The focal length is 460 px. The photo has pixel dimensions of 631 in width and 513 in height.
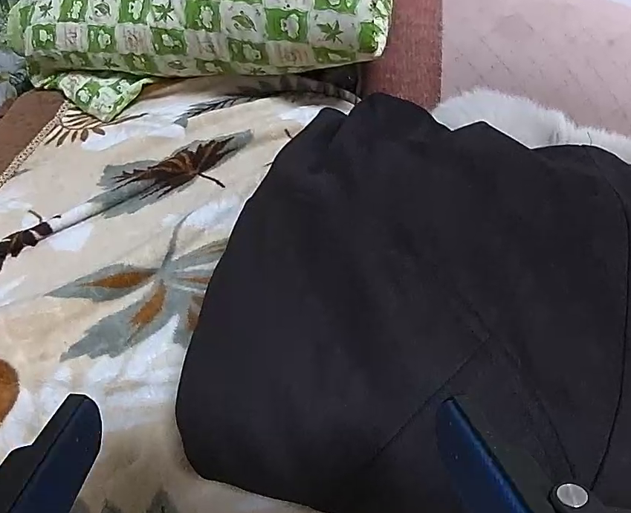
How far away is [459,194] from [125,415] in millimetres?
202

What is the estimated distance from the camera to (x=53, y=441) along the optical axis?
8.0cm

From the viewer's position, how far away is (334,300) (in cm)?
18.7

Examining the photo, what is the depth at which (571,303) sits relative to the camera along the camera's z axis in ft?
0.530

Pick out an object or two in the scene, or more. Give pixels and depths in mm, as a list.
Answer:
- pink quilted sofa backrest (593, 68): 460 mm

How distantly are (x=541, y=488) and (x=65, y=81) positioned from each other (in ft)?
2.137

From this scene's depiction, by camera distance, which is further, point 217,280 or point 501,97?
point 501,97

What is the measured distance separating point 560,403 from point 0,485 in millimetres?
167

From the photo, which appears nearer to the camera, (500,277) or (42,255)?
(500,277)

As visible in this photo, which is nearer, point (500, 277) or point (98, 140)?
point (500, 277)

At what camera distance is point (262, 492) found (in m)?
0.172

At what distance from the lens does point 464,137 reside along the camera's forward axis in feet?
0.829

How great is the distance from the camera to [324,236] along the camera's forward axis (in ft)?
0.689

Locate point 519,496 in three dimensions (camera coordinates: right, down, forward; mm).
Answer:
(39, 44, 71)

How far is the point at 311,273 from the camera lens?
199mm

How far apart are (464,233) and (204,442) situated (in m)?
0.139

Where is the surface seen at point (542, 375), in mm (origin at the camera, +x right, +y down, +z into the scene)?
(84, 42, 148)

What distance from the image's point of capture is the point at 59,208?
0.383 metres
